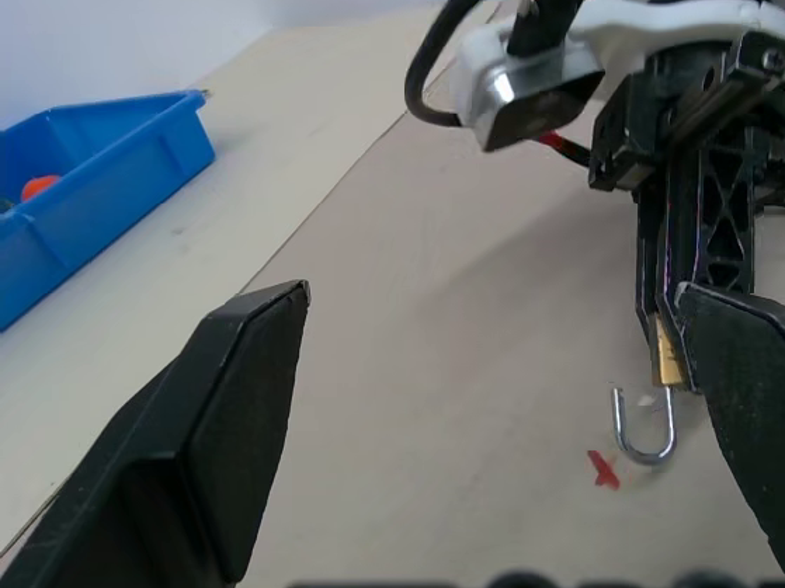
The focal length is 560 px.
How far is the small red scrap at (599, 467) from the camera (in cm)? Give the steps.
Physical size ~ 1.3 cm
Edges: (591, 450), (611, 489)
Size in the image = sqrt((611 - 591)**2 + (489 - 450)**2) = 44 px
Distance from the camera = focal length * physical size / size in the image = 560 * 1.3 / 44 = 16.5 cm
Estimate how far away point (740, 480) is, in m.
0.084
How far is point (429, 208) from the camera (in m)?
0.324
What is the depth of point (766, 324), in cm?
7.9
